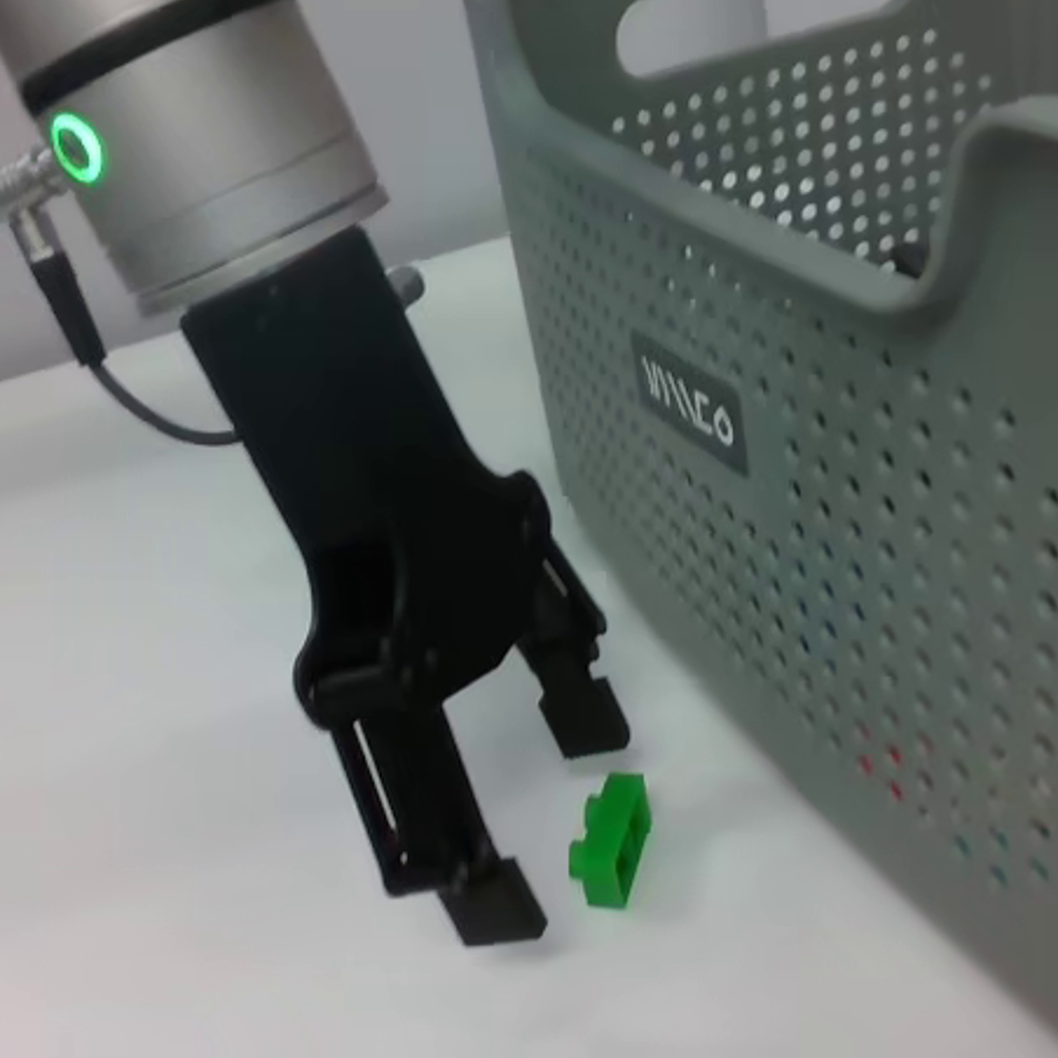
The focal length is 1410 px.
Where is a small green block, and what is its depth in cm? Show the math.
Location: (609, 839)
Edges: (590, 903), (629, 773)
Span in pixels = sqrt((629 - 590)**2 + (903 - 773)**2) = 136 px
True span ~ 3.3 cm
Distance = focal length * true span / span in pixels = 1410 * 3.3 / 136 = 34.2 cm
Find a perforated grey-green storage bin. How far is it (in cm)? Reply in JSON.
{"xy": [916, 544], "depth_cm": 26.0}
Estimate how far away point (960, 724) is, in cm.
27.2
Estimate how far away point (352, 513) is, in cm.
27.7
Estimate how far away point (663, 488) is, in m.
0.364
